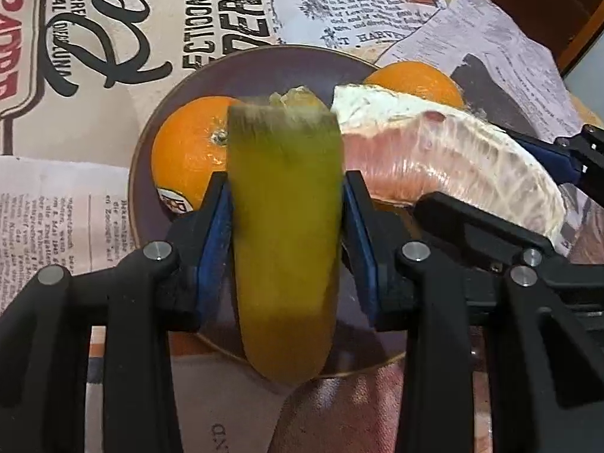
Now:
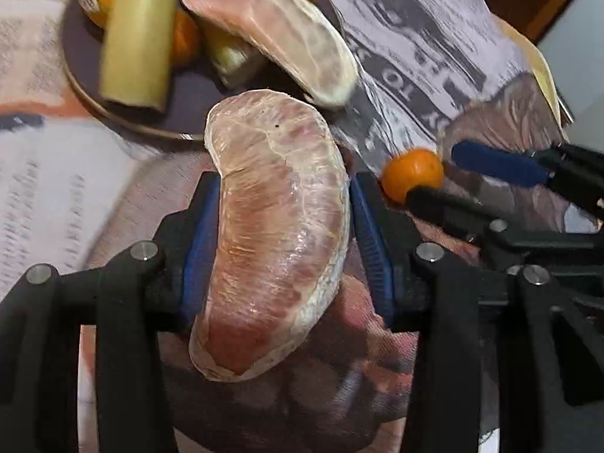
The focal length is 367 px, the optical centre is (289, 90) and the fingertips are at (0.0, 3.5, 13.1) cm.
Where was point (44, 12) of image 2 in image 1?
[100, 187]
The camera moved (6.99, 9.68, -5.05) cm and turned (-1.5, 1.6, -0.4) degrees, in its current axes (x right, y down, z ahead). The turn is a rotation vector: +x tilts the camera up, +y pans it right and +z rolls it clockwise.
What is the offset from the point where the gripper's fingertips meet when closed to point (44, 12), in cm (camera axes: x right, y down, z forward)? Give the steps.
Match in image 1: (100, 187)
Lens distortion: too large to triangulate
Depth by eye ≈ 20.8 cm
Right of the camera ≈ -17.0 cm
Down from the camera ≈ -5.3 cm
Offset = (right, down, depth) − fingertips = (-17.0, -5.3, 20.8) − (0.0, 3.5, 13.1) = (-17.0, -8.8, 7.7) cm
Between the fingers? no
